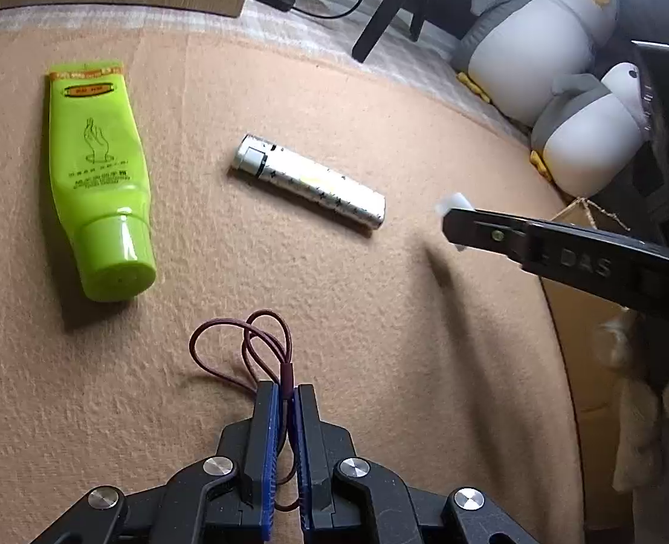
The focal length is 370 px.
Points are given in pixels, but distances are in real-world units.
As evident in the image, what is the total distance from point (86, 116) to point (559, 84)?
18.05 inches

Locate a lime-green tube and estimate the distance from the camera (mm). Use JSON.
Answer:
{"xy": [99, 173], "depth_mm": 122}

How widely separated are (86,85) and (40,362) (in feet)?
0.47

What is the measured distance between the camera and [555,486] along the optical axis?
0.19m

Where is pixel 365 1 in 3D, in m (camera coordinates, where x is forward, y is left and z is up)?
(0.392, -0.053, 0.351)

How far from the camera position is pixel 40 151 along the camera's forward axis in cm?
12.7

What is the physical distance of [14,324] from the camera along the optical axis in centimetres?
9.5

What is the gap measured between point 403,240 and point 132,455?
17.1cm

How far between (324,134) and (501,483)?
0.23m

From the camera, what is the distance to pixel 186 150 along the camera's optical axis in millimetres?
166

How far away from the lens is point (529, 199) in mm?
341

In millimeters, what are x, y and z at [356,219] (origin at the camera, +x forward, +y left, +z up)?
(191, -11, 27)

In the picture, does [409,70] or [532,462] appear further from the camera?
[409,70]

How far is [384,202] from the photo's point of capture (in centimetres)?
19.9

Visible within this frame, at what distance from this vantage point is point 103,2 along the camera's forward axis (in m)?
0.20

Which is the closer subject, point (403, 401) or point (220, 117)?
point (403, 401)

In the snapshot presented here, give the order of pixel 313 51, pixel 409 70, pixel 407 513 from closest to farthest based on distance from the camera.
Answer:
pixel 407 513 < pixel 313 51 < pixel 409 70

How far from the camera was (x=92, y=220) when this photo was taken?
10.6cm

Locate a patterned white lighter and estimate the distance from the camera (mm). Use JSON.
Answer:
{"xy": [310, 182], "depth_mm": 180}

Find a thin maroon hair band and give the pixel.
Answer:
(247, 345)
